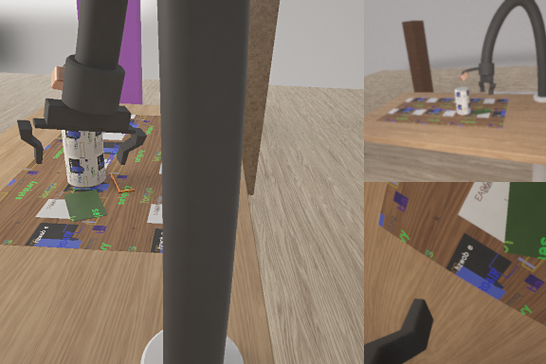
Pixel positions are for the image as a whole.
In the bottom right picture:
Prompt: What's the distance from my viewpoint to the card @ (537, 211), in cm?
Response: 16 centimeters, roughly.

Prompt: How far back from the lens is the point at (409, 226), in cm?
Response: That's 22 centimeters.

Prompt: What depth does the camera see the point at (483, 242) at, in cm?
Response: Close to 20 centimeters.

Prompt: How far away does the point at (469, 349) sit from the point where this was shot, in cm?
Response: Depth: 33 centimeters.

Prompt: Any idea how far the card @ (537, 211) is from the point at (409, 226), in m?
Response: About 0.14 meters, straight-line.

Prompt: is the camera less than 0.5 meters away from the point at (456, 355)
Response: yes

